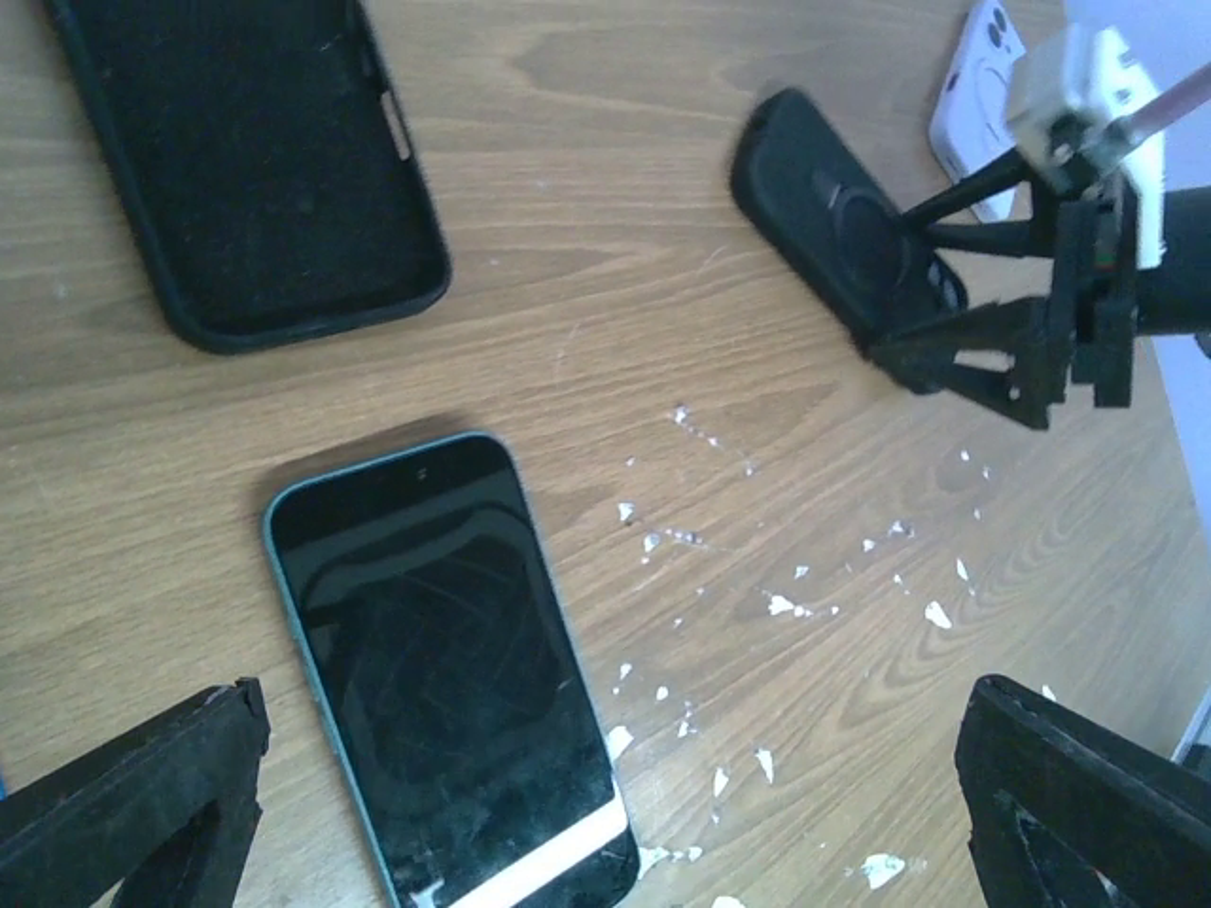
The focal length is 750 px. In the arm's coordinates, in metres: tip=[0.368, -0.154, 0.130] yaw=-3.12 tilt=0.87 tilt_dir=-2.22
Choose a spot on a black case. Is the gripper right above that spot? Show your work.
Black case: at (267, 174)
Spot straight below the gripper: (341, 674)
Error right in the picture ≈ -0.027 m
Error up in the picture ≈ 0.127 m
Picture right, in the arm's axes = (cos(yaw), sin(yaw)) = (cos(-3.12), sin(-3.12)) = (-1.000, -0.022)
Picture up, in the arm's axes = (-sin(yaw), cos(yaw)) = (0.022, -1.000)
Move = error right * picture right + error up * picture up = -0.027 * (-1.000, -0.022) + 0.127 * (0.022, -1.000) = (0.030, -0.126) m
New position = tip + move = (0.368, -0.154) + (0.030, -0.126) = (0.398, -0.280) m
Length of the move = sqrt(0.030^2 + (-0.126)^2) = 0.130 m
Lined up (within 0.02 m)? 0.130 >= 0.02, so no
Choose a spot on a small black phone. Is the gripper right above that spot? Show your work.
Small black phone: at (419, 587)
Spot straight below the gripper: (341, 674)
Error right in the picture ≈ 0.018 m
Error up in the picture ≈ 0.022 m
Picture right, in the arm's axes = (cos(yaw), sin(yaw)) = (cos(-3.12), sin(-3.12)) = (-1.000, -0.022)
Picture up, in the arm's axes = (-sin(yaw), cos(yaw)) = (0.022, -1.000)
Move = error right * picture right + error up * picture up = 0.018 * (-1.000, -0.022) + 0.022 * (0.022, -1.000) = (-0.018, -0.022) m
New position = tip + move = (0.368, -0.154) + (-0.018, -0.022) = (0.350, -0.176) m
Length of the move = sqrt((-0.018)^2 + (-0.022)^2) = 0.028 m
Lined up (within 0.02 m)? 0.028 >= 0.02, so no
